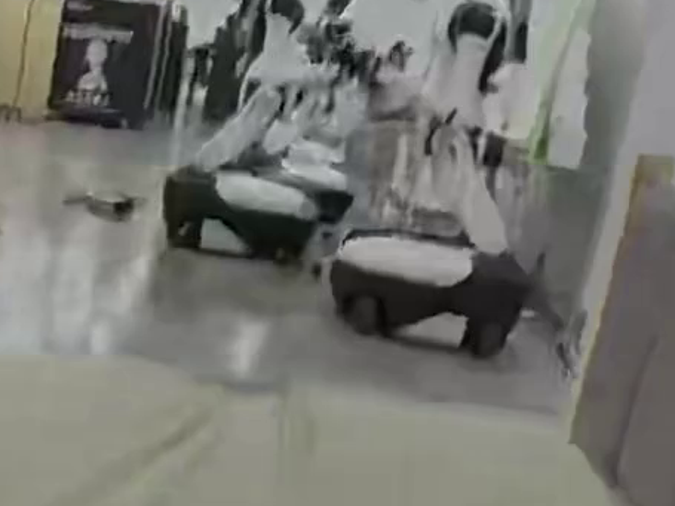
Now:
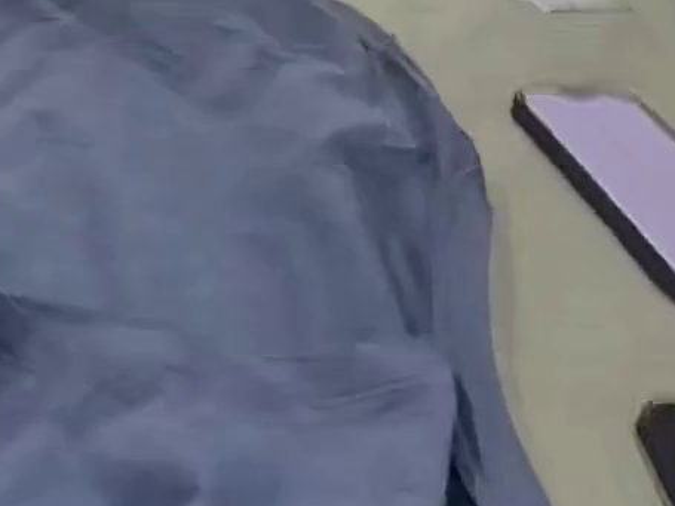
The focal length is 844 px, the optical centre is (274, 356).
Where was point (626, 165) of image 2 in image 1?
out of view
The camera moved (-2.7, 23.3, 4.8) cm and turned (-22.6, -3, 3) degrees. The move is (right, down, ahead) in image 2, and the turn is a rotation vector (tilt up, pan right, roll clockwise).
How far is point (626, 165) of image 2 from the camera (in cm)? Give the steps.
In image 1: out of view, so can't triangulate
Depth by eye ~ 35.2 cm
